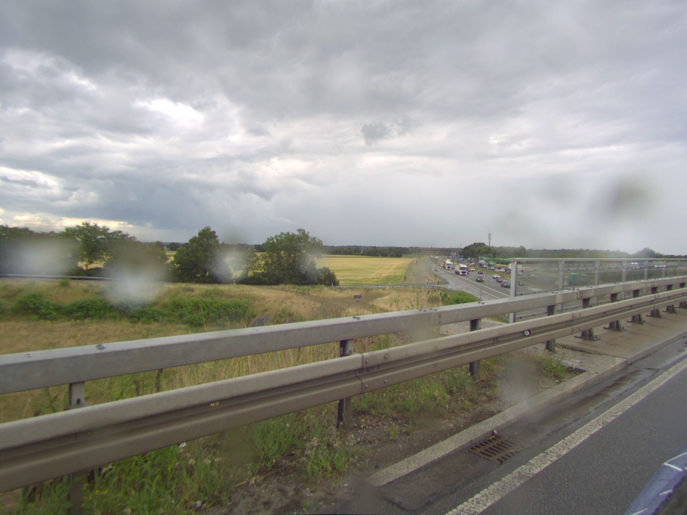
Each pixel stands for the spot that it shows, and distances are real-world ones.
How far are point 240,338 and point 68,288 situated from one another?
40.2 meters

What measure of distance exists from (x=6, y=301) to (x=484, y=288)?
282 ft

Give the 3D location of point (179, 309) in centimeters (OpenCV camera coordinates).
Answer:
(-2783, 843, 7193)

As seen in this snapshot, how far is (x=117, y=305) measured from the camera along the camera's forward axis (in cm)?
7275

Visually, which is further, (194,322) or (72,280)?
(72,280)

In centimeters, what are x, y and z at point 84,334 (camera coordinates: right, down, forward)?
(-3557, 1025, 5792)

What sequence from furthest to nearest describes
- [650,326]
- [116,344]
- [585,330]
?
[116,344] > [650,326] > [585,330]

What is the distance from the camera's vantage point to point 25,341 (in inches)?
2136

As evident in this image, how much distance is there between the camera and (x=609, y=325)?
803 centimetres

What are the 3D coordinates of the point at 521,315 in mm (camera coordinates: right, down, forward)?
(3130, 980, 7569)

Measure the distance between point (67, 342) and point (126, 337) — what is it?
797 cm

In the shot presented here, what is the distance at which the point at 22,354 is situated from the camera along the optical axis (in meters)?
47.6

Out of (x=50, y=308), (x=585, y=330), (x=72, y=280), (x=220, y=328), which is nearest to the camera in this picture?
(x=585, y=330)

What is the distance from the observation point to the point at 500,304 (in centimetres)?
513

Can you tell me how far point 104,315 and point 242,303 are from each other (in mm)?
24127

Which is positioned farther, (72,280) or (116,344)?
(72,280)

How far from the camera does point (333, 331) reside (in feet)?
188

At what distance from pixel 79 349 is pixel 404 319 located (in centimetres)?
5446

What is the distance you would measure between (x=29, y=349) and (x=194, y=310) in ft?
82.7

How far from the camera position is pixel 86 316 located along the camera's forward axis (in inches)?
2778

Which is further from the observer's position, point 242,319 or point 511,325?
point 242,319

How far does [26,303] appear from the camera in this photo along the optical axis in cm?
7046

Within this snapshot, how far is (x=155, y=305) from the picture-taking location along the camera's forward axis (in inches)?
2934
